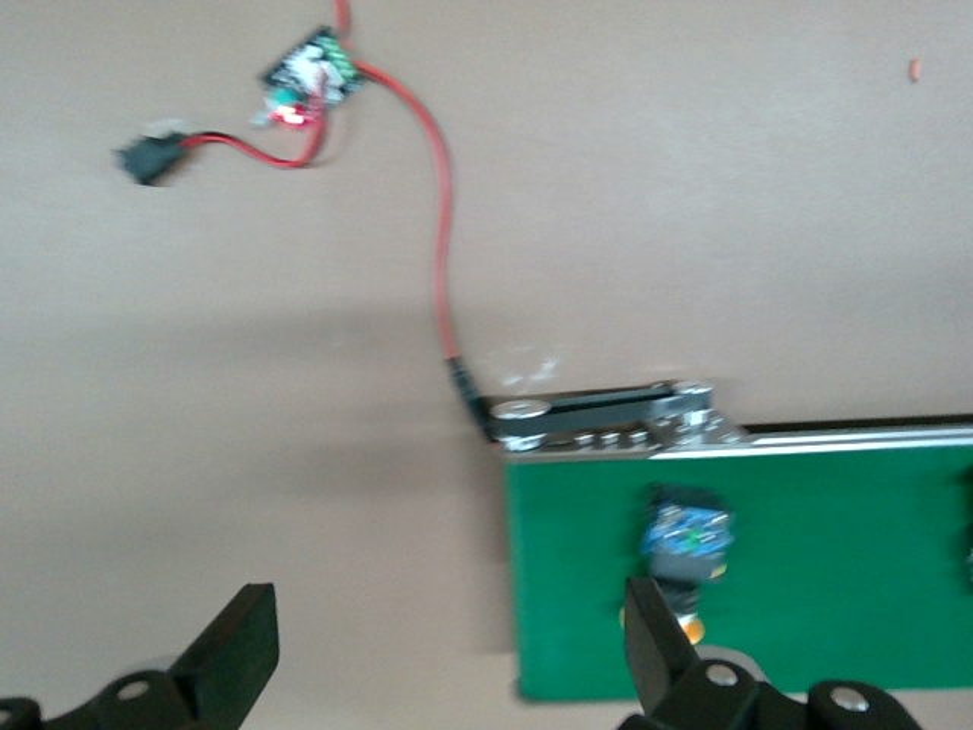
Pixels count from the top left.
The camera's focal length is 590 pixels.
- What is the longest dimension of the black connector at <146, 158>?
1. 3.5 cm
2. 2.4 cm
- 1
